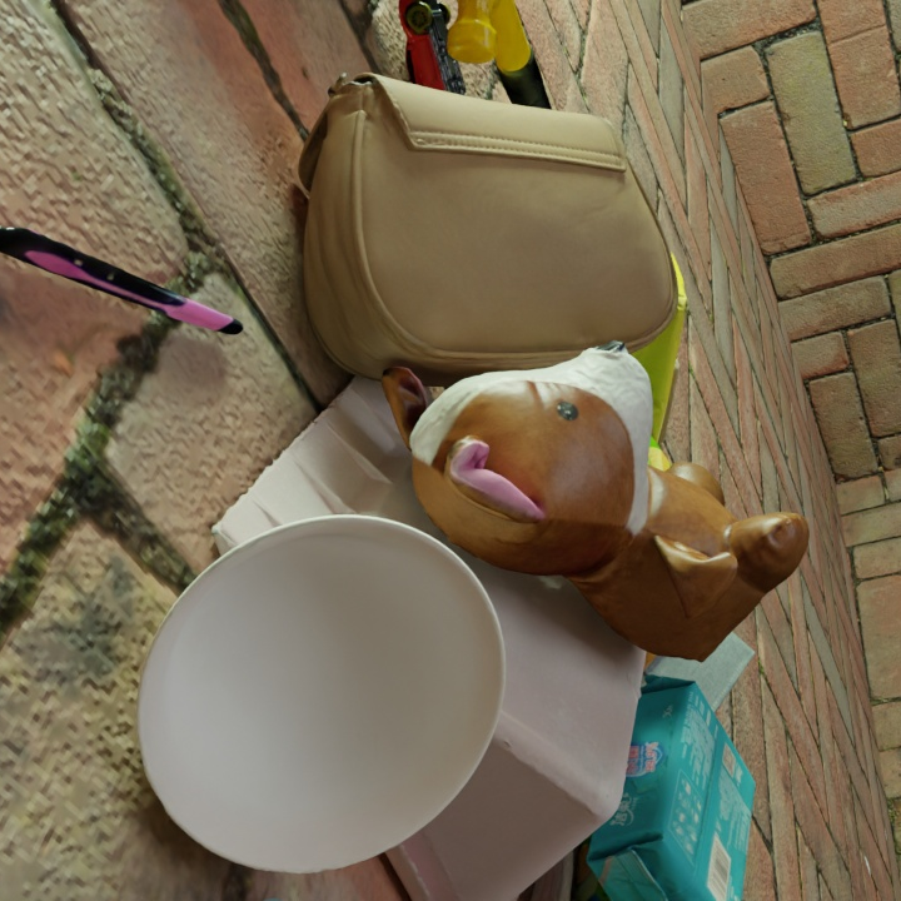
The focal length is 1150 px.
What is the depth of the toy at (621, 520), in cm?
52.2
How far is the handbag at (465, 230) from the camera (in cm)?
59.0
